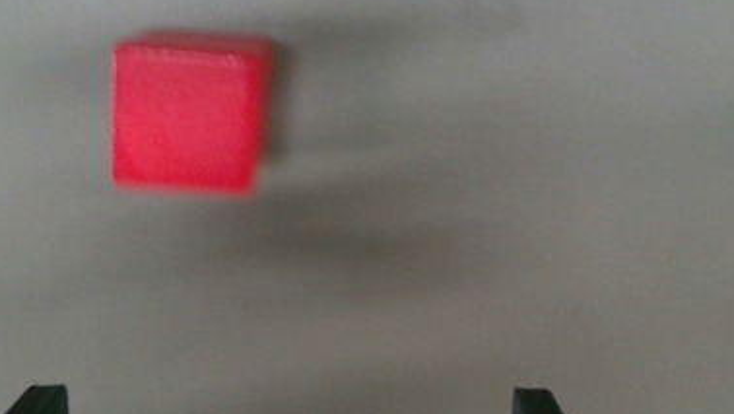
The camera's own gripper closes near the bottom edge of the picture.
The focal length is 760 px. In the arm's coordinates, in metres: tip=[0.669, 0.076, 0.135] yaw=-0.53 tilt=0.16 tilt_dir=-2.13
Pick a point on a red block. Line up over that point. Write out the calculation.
Red block: pixel (189, 92)
Spot straight below the gripper: (316, 177)
Offset right in the picture ~ -0.039 m
Offset up in the picture ~ 0.048 m
Picture right, in the arm's axes = (cos(yaw), sin(yaw)) = (cos(-0.53), sin(-0.53)) = (0.863, -0.506)
Picture up, in the arm's axes = (-sin(yaw), cos(yaw)) = (0.506, 0.863)
Move = offset right * picture right + offset up * picture up = -0.039 * (0.863, -0.506) + 0.048 * (0.506, 0.863) = (-0.009, 0.061) m
New position = tip + move = (0.669, 0.076) + (-0.009, 0.061) = (0.660, 0.137) m
Distance to move = sqrt((-0.009)**2 + 0.061**2) = 0.062 m
Lined up before moving (within 0.02 m)? 0.062 >= 0.02, so no
